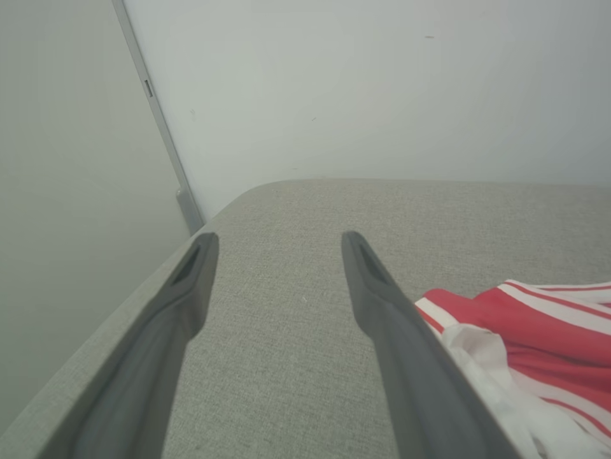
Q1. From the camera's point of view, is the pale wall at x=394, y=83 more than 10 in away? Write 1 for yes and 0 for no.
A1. 1

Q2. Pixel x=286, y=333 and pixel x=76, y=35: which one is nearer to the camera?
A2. pixel x=286, y=333

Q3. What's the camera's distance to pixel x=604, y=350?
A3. ~6.7 in

